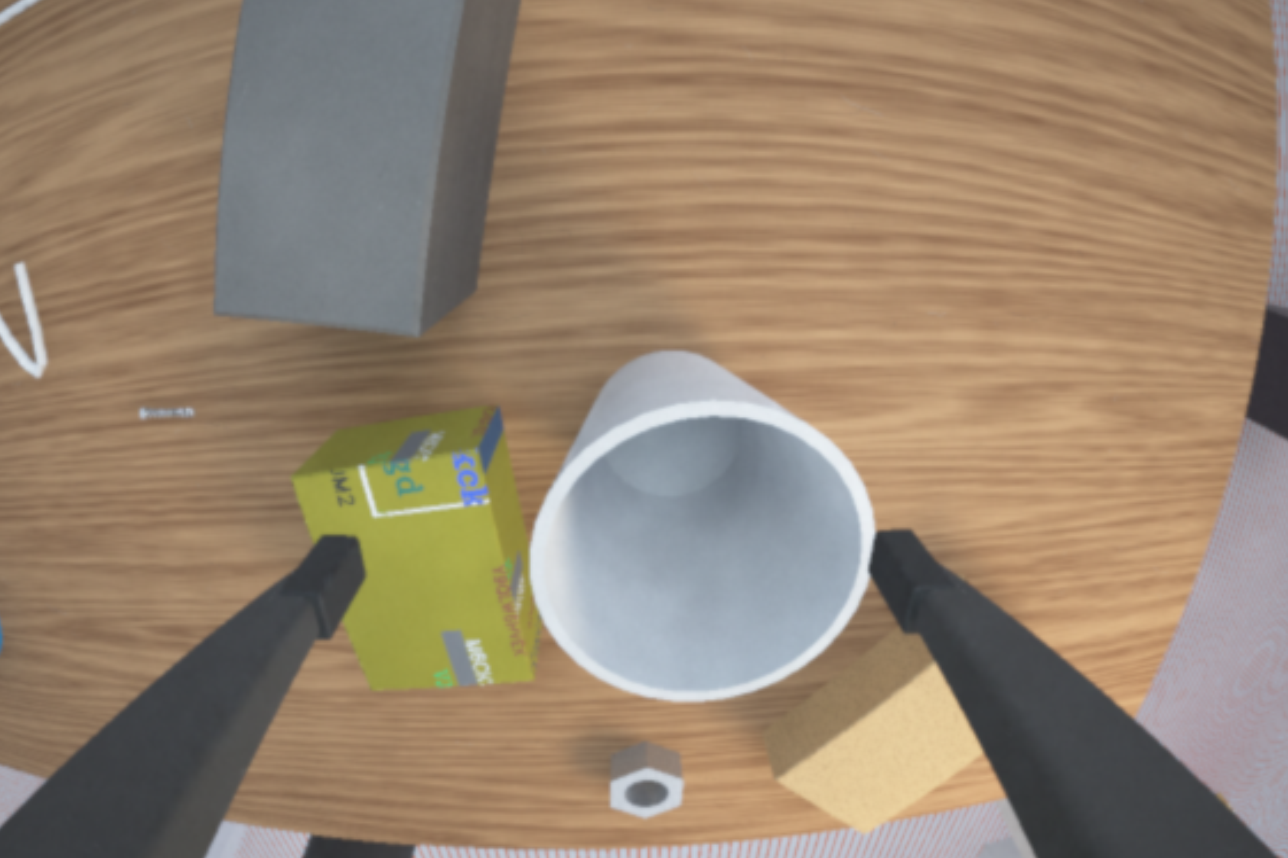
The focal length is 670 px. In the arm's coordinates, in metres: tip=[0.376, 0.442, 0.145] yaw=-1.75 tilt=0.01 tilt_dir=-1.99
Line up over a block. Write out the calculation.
Block: at (363, 127)
Spot straight below the gripper: (611, 396)
Offset right in the image ~ -0.051 m
Offset up in the image ~ 0.080 m
Image right, in the arm's axes = (cos(yaw), sin(yaw)) = (cos(-1.75), sin(-1.75)) = (-0.178, -0.984)
Image up, in the arm's axes = (-sin(yaw), cos(yaw)) = (0.984, -0.178)
Move = offset right * image right + offset up * image up = -0.051 * (-0.178, -0.984) + 0.080 * (0.984, -0.178) = (0.088, 0.036) m
Target = tip + move = (0.376, 0.442) + (0.088, 0.036) = (0.464, 0.478) m
Distance to move = sqrt(0.088**2 + 0.036**2) = 0.095 m
Lined up to begin with (within 0.02 m)? 0.095 >= 0.02, so no
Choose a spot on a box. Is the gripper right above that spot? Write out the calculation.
Box: at (430, 549)
Spot straight below the gripper: (611, 396)
Offset right in the image ~ -0.056 m
Offset up in the image ~ -0.038 m
Image right, in the arm's axes = (cos(yaw), sin(yaw)) = (cos(-1.75), sin(-1.75)) = (-0.178, -0.984)
Image up, in the arm's axes = (-sin(yaw), cos(yaw)) = (0.984, -0.178)
Move = offset right * image right + offset up * image up = -0.056 * (-0.178, -0.984) + (-0.038) * (0.984, -0.178) = (-0.027, 0.062) m
Target = tip + move = (0.376, 0.442) + (-0.027, 0.062) = (0.349, 0.504) m
Distance to move = sqrt((-0.027)**2 + 0.062**2) = 0.068 m
Lined up (within 0.02 m)? 0.068 >= 0.02, so no
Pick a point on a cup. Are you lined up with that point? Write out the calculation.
Cup: at (699, 535)
Spot straight below the gripper: (611, 396)
Offset right in the image ~ 0.027 m
Offset up in the image ~ -0.042 m
Image right, in the arm's axes = (cos(yaw), sin(yaw)) = (cos(-1.75), sin(-1.75)) = (-0.178, -0.984)
Image up, in the arm's axes = (-sin(yaw), cos(yaw)) = (0.984, -0.178)
Move = offset right * image right + offset up * image up = 0.027 * (-0.178, -0.984) + (-0.042) * (0.984, -0.178) = (-0.046, -0.019) m
Target = tip + move = (0.376, 0.442) + (-0.046, -0.019) = (0.330, 0.423) m
Distance to move = sqrt((-0.046)**2 + (-0.019)**2) = 0.050 m
Lined up (within 0.02 m)? 0.050 >= 0.02, so no
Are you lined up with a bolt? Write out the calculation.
Bolt: at (166, 411)
Spot straight below the gripper: (611, 396)
Offset right in the image ~ -0.171 m
Offset up in the image ~ 0.000 m
Image right, in the arm's axes = (cos(yaw), sin(yaw)) = (cos(-1.75), sin(-1.75)) = (-0.178, -0.984)
Image up, in the arm's axes = (-sin(yaw), cos(yaw)) = (0.984, -0.178)
Move = offset right * image right + offset up * image up = -0.171 * (-0.178, -0.984) + 0.000 * (0.984, -0.178) = (0.030, 0.168) m
Target = tip + move = (0.376, 0.442) + (0.030, 0.168) = (0.406, 0.610) m
Distance to move = sqrt(0.030**2 + 0.168**2) = 0.171 m
Lined up (within 0.02 m)? 0.171 >= 0.02, so no
